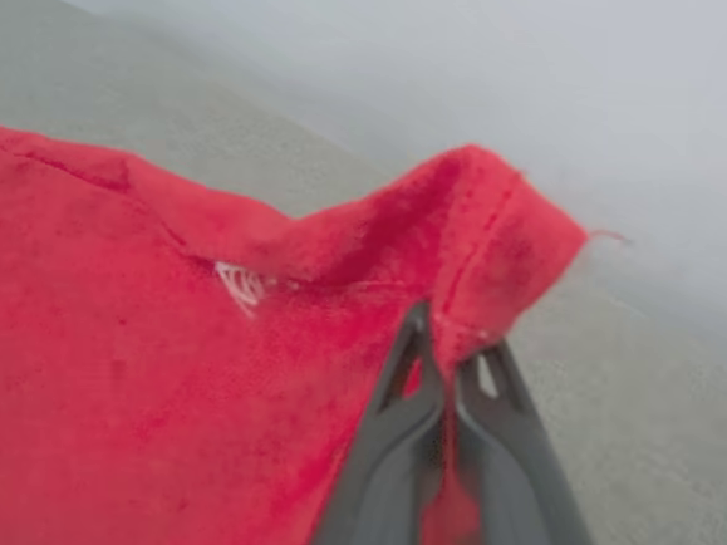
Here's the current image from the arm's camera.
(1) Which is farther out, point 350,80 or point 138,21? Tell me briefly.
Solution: That's point 138,21.
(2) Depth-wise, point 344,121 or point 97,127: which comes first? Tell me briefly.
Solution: Point 97,127 sits closer.
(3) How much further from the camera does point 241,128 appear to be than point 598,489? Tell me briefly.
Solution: By about 0.209 metres.
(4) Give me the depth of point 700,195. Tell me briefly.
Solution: I'd say 0.464 metres.
